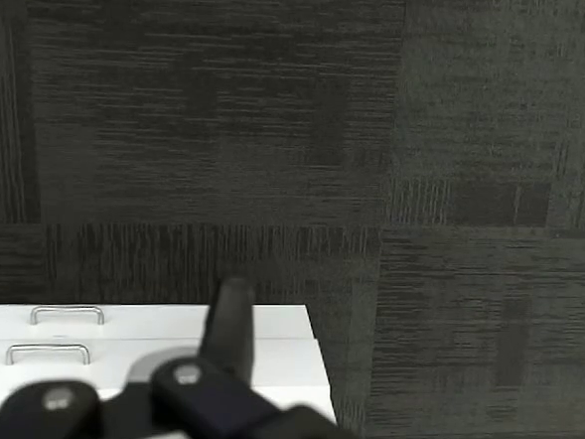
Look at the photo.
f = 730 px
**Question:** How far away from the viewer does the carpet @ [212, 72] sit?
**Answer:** ~123.6 cm

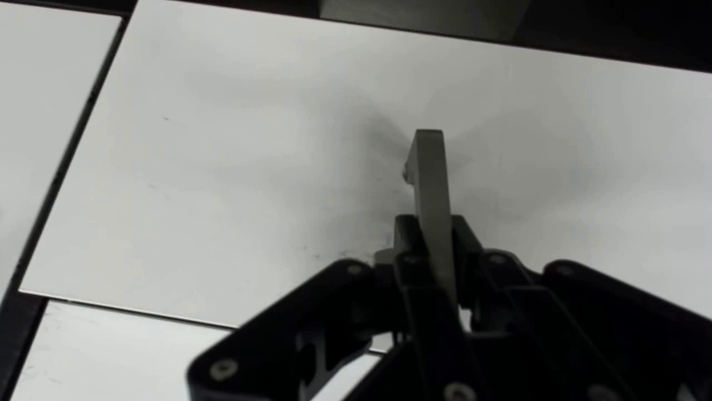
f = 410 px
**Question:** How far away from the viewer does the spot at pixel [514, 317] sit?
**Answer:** ~9.7 cm

